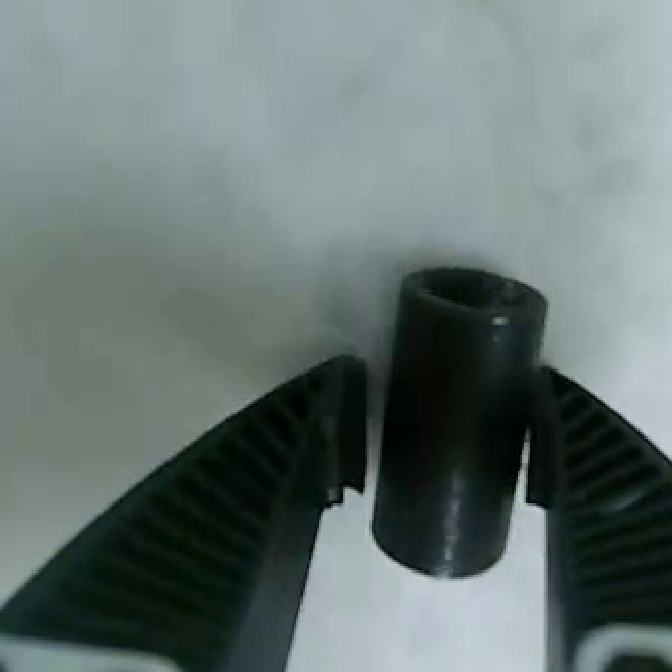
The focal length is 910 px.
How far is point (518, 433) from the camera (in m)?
0.117
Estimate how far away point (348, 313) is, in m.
0.117
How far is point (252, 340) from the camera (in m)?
0.118
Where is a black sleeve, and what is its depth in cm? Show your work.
Position in the image: (455, 419)
Opposite edges: (437, 576), (477, 270)
Span in pixels = sqrt((477 - 437)**2 + (576 - 270)**2) = 309 px
Actual span ~ 4.1 cm
Depth = focal length * actual span / span in pixels = 910 * 4.1 / 309 = 12.1 cm
